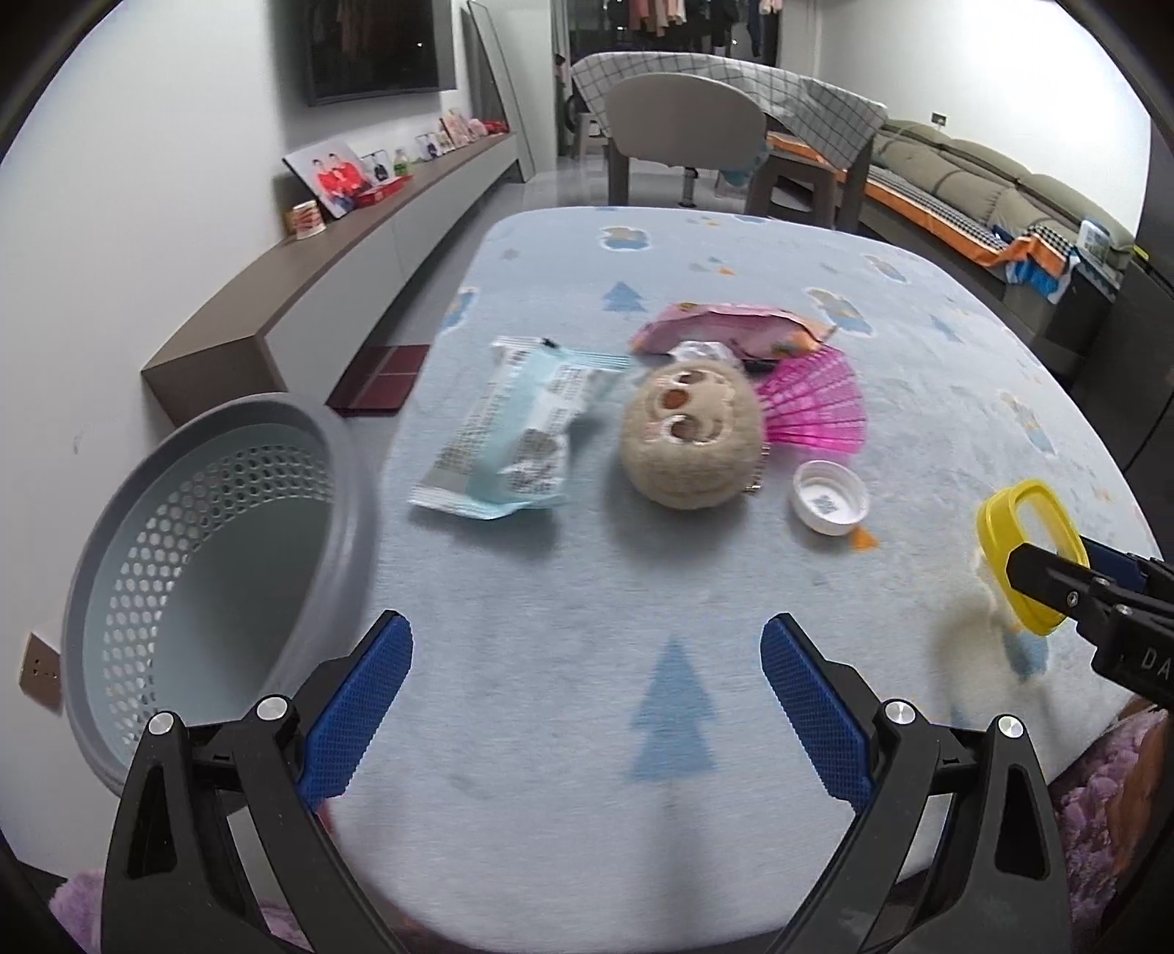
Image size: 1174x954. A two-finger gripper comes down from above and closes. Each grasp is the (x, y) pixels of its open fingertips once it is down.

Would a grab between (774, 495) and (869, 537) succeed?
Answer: Yes

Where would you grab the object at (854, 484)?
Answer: [[779, 471], [872, 527]]

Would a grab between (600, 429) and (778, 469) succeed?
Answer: Yes

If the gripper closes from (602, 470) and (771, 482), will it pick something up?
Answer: Yes

